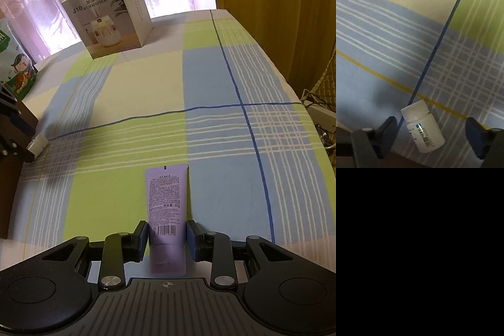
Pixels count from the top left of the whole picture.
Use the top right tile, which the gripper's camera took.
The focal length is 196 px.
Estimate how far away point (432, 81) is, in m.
0.189
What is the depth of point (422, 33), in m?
0.192
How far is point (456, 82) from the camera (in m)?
0.188
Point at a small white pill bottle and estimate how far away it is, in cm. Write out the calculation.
Location: (422, 126)
Edges: (411, 104), (434, 150)
Apparent size = √((434 - 411)² + (150 - 104)²) = 51 px
Actual size ≈ 4.7 cm
Distance = focal length × actual size / apparent size = 196 × 4.7 / 51 = 18.1 cm
